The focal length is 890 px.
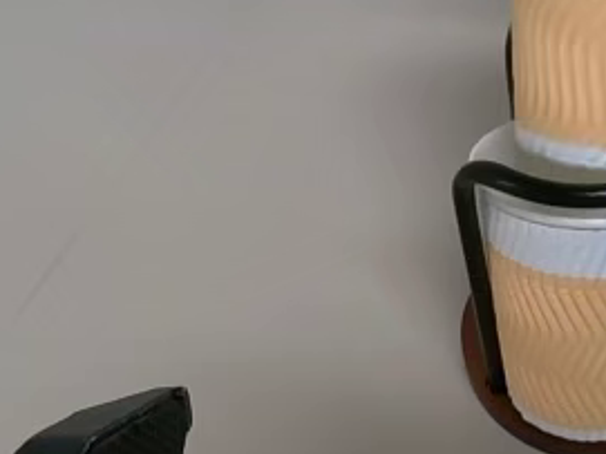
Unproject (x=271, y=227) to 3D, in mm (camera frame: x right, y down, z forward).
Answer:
(-13, 1, 379)

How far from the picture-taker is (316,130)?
0.411 m

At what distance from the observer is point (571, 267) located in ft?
0.742

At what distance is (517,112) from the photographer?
23.2 cm

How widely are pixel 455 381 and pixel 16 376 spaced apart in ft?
0.578

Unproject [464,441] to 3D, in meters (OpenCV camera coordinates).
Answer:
(0.055, 0.074, 0.294)

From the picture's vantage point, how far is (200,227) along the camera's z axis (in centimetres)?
38.9

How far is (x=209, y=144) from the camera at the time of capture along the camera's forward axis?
1.388ft

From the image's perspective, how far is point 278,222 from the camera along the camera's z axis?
380 mm

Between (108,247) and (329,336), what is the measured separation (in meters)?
0.117

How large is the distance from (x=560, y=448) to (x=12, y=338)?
22.7 cm

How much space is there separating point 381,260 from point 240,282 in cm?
5.9

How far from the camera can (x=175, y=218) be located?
0.397m

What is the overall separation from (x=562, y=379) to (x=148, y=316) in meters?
0.177

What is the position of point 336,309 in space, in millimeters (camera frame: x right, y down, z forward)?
(13, 32, 341)

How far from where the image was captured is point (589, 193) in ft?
0.690

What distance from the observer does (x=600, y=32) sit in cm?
19.9
